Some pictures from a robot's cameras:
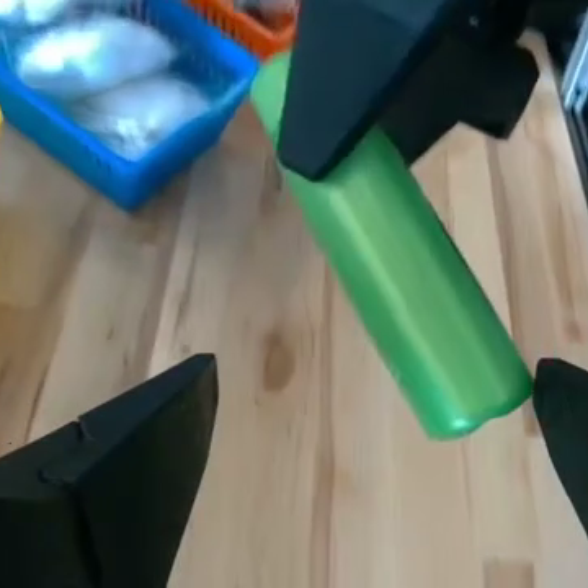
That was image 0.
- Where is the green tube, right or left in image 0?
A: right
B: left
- A
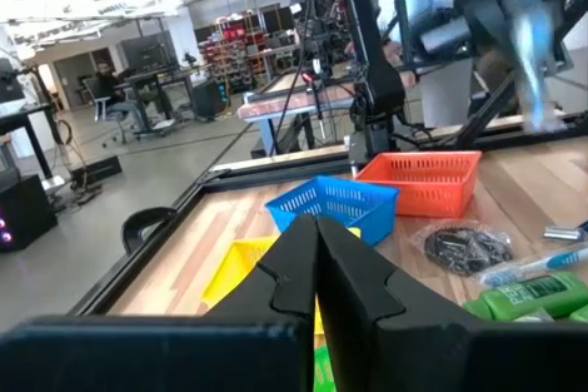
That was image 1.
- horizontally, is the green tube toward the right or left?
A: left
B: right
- B
